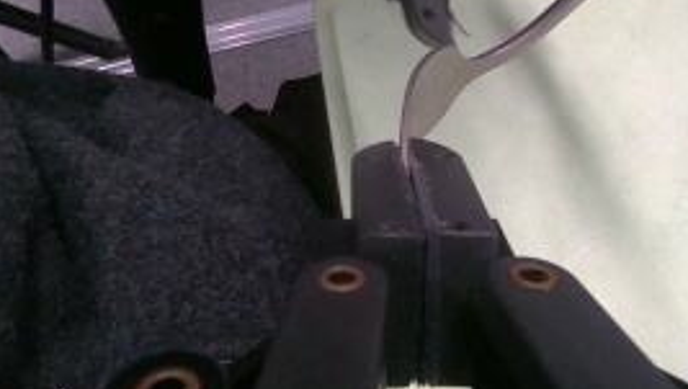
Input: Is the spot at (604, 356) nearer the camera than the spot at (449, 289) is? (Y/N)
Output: Y
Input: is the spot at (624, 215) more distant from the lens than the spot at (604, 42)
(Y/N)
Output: N
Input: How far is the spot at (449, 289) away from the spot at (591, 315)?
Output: ~2.1 cm
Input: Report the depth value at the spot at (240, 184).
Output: ~27.5 cm
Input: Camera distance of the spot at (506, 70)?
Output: ~27.0 cm
